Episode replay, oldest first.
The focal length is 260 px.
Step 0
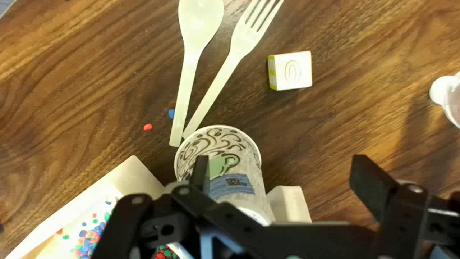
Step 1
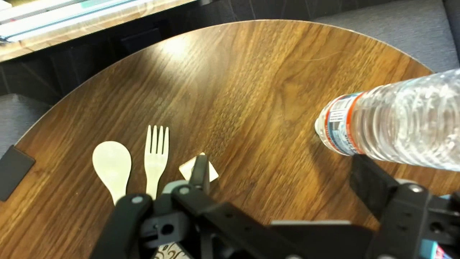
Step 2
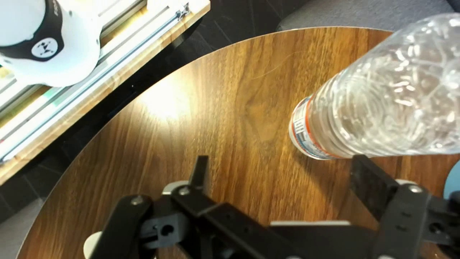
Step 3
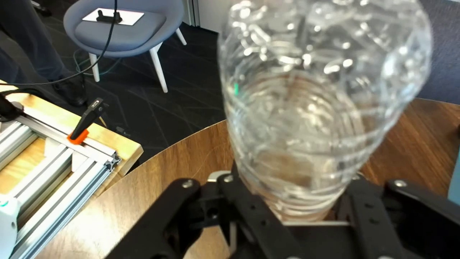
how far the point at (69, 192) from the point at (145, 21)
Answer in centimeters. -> 95.4
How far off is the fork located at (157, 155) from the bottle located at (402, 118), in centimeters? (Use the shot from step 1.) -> 22.7
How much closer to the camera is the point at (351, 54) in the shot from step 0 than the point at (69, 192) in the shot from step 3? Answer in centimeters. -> 20.9
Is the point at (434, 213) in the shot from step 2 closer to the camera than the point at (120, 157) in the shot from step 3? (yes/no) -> Yes
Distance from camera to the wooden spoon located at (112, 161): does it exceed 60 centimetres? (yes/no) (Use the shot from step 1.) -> No
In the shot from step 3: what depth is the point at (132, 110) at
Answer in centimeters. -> 140.0
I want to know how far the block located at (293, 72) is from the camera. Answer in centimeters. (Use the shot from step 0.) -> 21.7
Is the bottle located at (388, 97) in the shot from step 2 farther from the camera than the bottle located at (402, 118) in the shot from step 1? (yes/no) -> No
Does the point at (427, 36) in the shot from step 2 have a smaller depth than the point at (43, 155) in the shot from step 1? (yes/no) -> Yes
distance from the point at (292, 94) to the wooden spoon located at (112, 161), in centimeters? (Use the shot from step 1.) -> 21.5
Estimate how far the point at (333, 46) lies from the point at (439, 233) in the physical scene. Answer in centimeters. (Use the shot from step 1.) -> 25.6
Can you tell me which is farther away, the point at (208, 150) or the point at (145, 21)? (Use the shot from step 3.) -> point at (145, 21)
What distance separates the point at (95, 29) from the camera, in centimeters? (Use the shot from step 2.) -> 47.5
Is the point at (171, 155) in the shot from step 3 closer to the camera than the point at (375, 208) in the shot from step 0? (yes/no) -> No
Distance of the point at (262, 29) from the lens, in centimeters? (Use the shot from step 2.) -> 135.3
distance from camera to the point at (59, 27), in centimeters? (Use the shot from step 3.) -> 182.6
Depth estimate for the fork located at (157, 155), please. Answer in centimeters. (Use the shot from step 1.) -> 28.5
